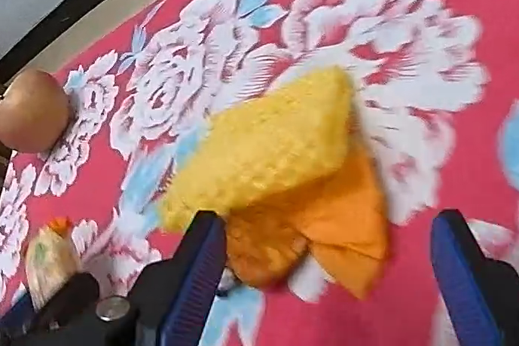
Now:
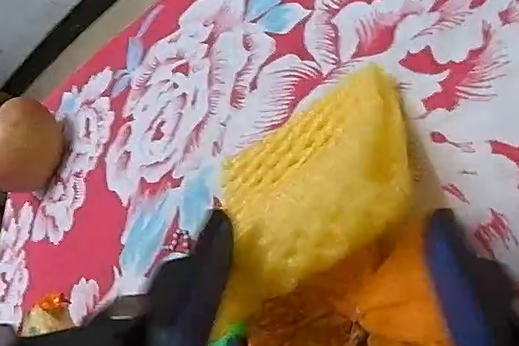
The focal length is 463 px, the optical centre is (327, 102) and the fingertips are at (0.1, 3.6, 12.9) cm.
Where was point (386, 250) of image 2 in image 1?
[327, 182]
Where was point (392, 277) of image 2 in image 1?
[331, 200]
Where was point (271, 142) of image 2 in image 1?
[250, 109]
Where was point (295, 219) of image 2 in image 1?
[263, 164]
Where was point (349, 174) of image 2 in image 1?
[307, 135]
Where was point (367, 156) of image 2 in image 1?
[322, 123]
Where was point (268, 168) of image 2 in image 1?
[246, 128]
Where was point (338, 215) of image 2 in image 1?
[296, 161]
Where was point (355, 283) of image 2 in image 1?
[304, 204]
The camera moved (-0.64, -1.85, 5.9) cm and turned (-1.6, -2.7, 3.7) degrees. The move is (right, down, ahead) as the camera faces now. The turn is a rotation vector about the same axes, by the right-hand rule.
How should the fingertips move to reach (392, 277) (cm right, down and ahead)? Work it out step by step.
In image 1: (331, 200)
Lens distortion: too large to triangulate
Depth ≈ 12.1 cm
Right of the camera ≈ 1.8 cm
Down from the camera ≈ 4.8 cm
From the fingertips = (right, down, depth) - fingertips = (1.8, 4.8, 12.1) - (0.1, 3.6, 12.9) = (1.7, 1.2, -0.8) cm
If I closed now, would that point be between the fingertips? yes
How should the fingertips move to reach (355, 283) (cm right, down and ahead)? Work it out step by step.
In image 1: (304, 204)
Lens distortion: too large to triangulate
Depth ≈ 12.3 cm
Right of the camera ≈ 0.8 cm
Down from the camera ≈ 5.1 cm
From the fingertips = (right, down, depth) - fingertips = (0.8, 5.1, 12.3) - (0.1, 3.6, 12.9) = (0.7, 1.5, -0.6) cm
If I closed now, would that point be between the fingertips? maybe
